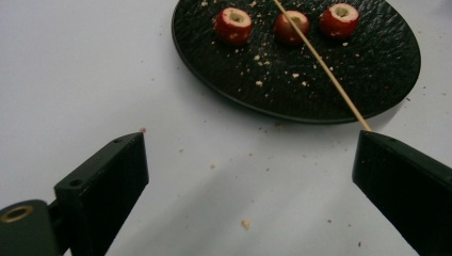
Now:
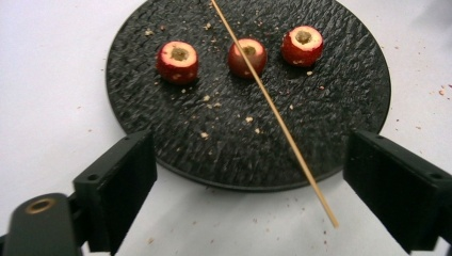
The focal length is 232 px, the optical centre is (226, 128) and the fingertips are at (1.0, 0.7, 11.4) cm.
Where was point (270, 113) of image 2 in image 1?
[314, 72]
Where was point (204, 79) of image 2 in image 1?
[253, 44]
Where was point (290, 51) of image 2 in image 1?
[330, 23]
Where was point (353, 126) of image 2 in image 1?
[388, 82]
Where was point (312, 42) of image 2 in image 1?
[350, 15]
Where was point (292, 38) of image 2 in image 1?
[332, 12]
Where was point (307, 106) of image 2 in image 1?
[345, 68]
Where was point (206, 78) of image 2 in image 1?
[254, 43]
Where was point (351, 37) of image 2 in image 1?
[381, 17]
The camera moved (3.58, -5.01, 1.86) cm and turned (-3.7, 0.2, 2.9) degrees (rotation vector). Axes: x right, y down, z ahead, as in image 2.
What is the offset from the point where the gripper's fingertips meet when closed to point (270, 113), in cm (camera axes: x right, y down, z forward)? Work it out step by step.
Match in image 1: (314, 72)
Lens distortion: small
With the camera's turn undone = (314, 72) rotated by (3.7, -0.2, -2.9) degrees = (311, 51)
Shift in y = 51 - 113 = -62 px
Pixels from centre = 51 - 128 = -77 px
Depth = (focal length * move down - pixels from centre * move ahead) / shift = (232 * (-5.01) - (-77) * 1.86) / (-62) = (-1162.32 - (-143.22)) / (-62) = -1019.1 / (-62) = 16.4 cm
Right of the camera = (x - centre x) * depth / focal length = (270 - 226) * 16.4 / 232 = 3.1 cm
Down from the camera = (y - centre y) * depth / focal length = (113 - 128) * 16.4 / 232 = -1.1 cm
Offset = (right, down, depth) - fingertips = (3.1, -1.1, 16.4) - (1.0, 0.7, 11.4) = (2.1, -1.8, 5.0) cm
Between the fingers? no
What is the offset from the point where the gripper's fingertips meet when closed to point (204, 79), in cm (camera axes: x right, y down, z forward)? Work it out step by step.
Match in image 1: (253, 44)
Lens distortion: small
With the camera's turn undone = (253, 44) rotated by (3.7, -0.2, -2.9) degrees = (248, 25)
Shift in y = 25 - 79 = -54 px
Pixels from centre = 25 - 128 = -103 px
Depth = (focal length * move down - pixels from centre * move ahead) / shift = (232 * (-5.01) - (-103) * 1.86) / (-54) = (-1162.32 - (-191.58)) / (-54) = -970.74 / (-54) = 18.0 cm
Right of the camera = (x - centre x) * depth / focal length = (204 - 226) * 18.0 / 232 = -1.7 cm
Down from the camera = (y - centre y) * depth / focal length = (79 - 128) * 18.0 / 232 = -3.8 cm
Offset = (right, down, depth) - fingertips = (-1.7, -3.8, 18.0) - (1.0, 0.7, 11.4) = (-2.7, -4.5, 6.6) cm
Between the fingers? no
